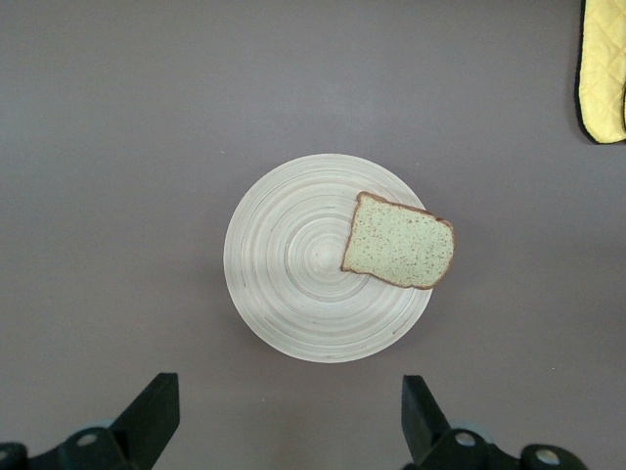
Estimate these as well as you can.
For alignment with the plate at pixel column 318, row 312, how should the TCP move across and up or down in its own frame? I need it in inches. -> right: 0.5 inches / down: 3.2 inches
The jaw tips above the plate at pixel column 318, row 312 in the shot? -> no
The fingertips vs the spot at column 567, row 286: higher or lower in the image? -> lower
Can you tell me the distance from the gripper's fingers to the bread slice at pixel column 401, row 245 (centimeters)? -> 37.7 centimeters
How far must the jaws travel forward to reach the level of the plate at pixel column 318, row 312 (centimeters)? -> 39.5 centimeters
